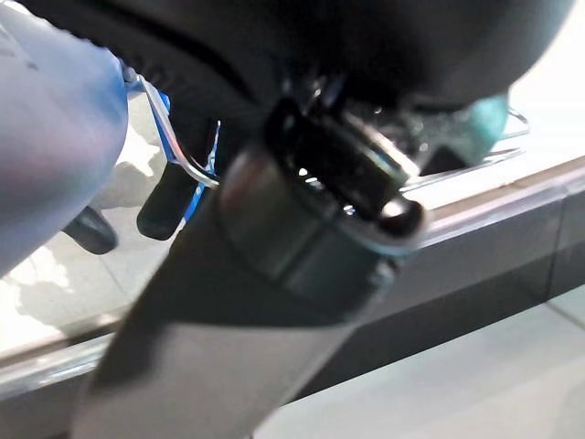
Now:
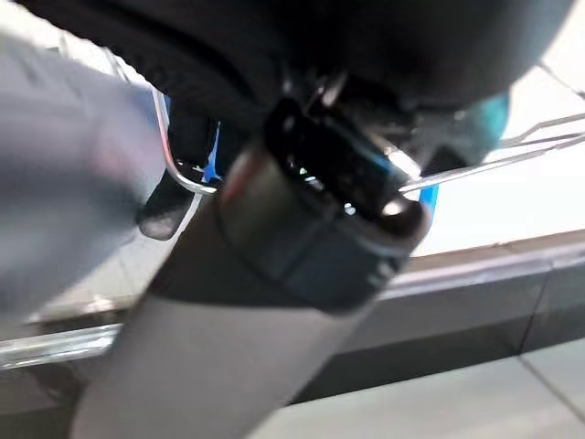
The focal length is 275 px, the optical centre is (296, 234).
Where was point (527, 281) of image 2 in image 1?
[543, 214]
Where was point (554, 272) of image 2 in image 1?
[570, 198]
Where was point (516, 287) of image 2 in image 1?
[532, 223]
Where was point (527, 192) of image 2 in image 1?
[526, 121]
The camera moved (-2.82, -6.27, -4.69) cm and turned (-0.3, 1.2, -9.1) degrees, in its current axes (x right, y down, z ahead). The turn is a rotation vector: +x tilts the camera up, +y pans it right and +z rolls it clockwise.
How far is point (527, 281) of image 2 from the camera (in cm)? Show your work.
Same point in image 1: (543, 214)
Lens distortion: small
Without the rotation = (543, 214) rotated by (0.3, -1.2, 9.1) degrees = (533, 251)
Disparity in y = 251 − 281 = -30 px
Pixels from centre = 251 − 234 = 17 px
Depth = (focal length × move down − pixels from centre × move ahead) / disparity = (275 × (-6.27) − 17 × (-4.69)) / (-30) = (-1724.25 − (-79.73)) / (-30) = -1644.52 / (-30) = 54.8 cm
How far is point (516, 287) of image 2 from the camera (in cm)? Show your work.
Same point in image 1: (532, 223)
Lens distortion: small
Without the rotation = (532, 223) rotated by (0.3, -1.2, 9.1) degrees = (521, 258)
Disparity in y = 258 − 287 = -29 px
Pixels from centre = 258 − 234 = 24 px
Depth = (focal length × move down − pixels from centre × move ahead) / disparity = (275 × (-6.27) − 24 × (-4.69)) / (-29) = (-1724.25 − (-112.56)) / (-29) = -1611.69 / (-29) = 55.6 cm
